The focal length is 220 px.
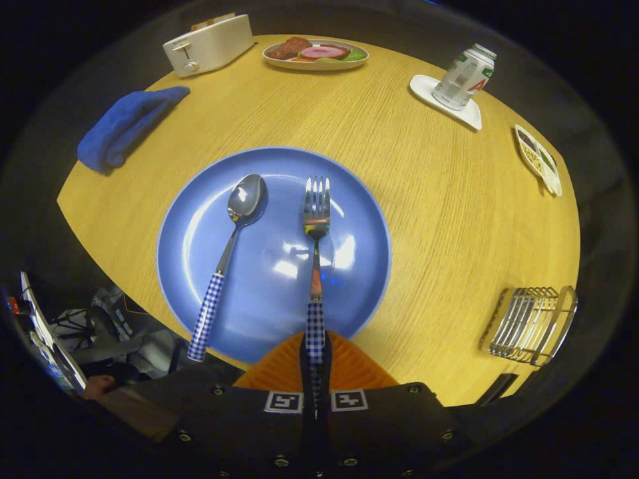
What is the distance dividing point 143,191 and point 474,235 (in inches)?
15.96

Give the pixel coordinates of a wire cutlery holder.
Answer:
(528, 324)

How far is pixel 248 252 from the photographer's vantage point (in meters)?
0.185

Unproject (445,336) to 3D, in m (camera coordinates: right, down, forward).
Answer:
(0.133, 0.115, 0.179)

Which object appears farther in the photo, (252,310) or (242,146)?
(242,146)

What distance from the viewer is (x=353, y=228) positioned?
0.191m

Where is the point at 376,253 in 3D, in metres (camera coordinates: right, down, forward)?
(0.047, 0.013, 0.177)

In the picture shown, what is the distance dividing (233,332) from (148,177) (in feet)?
0.793

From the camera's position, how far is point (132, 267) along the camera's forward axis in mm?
178

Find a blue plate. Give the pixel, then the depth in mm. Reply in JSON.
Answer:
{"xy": [353, 280], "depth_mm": 179}

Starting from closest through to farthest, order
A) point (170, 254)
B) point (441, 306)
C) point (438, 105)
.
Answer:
point (170, 254) < point (441, 306) < point (438, 105)

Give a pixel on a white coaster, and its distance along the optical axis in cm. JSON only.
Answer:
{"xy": [468, 116], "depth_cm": 24.7}

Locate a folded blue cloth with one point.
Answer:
[122, 126]

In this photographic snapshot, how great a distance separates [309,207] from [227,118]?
0.660 ft

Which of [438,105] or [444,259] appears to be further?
[438,105]

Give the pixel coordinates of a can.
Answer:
[465, 76]

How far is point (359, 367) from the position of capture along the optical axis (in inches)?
3.53

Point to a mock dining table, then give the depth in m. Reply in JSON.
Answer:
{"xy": [432, 219], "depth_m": 0.207}

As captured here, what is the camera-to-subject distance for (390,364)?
17.1 cm

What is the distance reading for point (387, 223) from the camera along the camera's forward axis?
204mm

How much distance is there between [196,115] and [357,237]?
30.2 cm

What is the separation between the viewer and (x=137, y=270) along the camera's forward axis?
0.178 meters

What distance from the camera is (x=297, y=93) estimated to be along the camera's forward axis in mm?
243
